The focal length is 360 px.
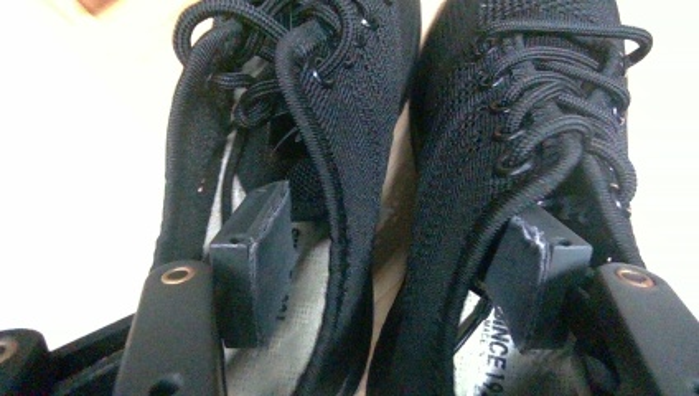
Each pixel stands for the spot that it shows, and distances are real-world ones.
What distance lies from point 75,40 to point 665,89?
1.163 feet

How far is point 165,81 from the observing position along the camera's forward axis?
0.206 meters

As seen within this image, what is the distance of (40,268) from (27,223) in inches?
1.10

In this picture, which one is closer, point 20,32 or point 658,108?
point 658,108

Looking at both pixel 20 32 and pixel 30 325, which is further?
pixel 20 32

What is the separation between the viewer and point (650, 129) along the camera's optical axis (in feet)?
0.652

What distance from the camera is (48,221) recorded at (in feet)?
0.663

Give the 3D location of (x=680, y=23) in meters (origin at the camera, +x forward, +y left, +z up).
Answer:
(0.212, -0.196, 0.103)

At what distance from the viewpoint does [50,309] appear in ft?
0.627

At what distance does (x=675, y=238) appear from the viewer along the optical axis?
18.6cm

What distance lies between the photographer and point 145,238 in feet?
0.648

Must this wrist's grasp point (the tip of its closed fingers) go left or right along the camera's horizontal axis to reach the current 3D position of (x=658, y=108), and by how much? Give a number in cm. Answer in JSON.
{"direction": "right", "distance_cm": 16.5}

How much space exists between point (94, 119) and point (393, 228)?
0.190m

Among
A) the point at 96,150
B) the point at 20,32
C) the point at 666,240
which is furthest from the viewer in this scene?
the point at 20,32

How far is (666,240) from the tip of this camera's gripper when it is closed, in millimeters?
173

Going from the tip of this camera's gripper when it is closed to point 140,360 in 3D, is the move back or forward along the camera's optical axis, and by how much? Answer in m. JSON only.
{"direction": "back", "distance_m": 0.061}

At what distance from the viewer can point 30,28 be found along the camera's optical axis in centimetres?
23.0

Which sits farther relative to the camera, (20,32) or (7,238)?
(20,32)

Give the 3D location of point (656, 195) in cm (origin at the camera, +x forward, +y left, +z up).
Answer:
(19.1, -16.5, 0.2)

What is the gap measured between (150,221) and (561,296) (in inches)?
7.85

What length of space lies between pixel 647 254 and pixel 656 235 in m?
0.012

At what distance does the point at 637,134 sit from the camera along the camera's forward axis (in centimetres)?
19.8

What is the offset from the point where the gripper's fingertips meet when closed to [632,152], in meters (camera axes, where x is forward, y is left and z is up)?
(0.083, -0.147, 0.033)

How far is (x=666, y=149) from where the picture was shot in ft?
0.643

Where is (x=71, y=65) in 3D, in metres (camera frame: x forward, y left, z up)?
(0.224, 0.175, 0.084)

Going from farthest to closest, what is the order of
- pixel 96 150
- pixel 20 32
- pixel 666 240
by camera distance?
pixel 20 32 → pixel 96 150 → pixel 666 240
